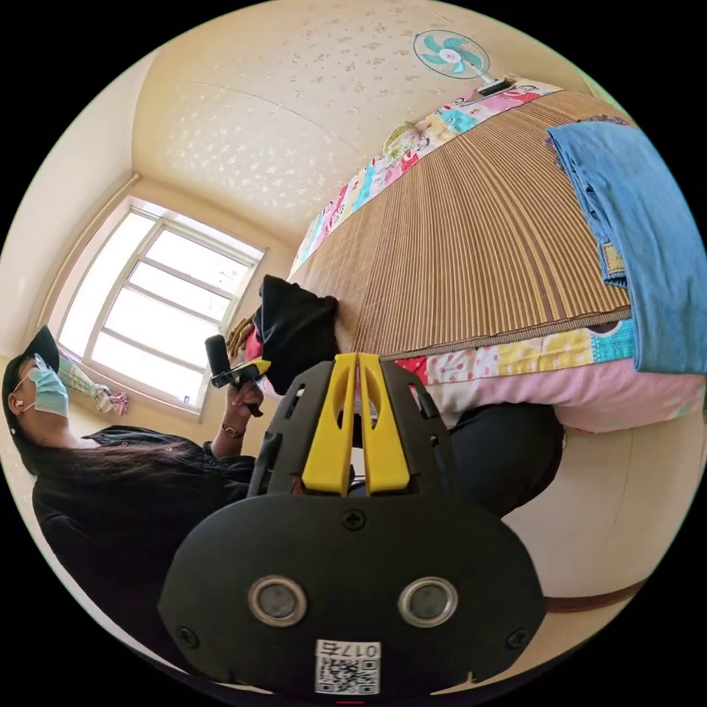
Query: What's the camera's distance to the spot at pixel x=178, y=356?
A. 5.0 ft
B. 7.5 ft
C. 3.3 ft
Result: A.
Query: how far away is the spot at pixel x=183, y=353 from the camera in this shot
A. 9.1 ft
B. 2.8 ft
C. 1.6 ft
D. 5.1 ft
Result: D.
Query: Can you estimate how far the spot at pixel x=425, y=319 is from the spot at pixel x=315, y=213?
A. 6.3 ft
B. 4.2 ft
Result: A.
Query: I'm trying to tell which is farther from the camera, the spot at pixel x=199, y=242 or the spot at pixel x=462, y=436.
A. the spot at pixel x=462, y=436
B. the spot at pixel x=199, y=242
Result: B.
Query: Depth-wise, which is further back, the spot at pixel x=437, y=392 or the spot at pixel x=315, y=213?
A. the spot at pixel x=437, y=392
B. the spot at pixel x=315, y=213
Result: B.
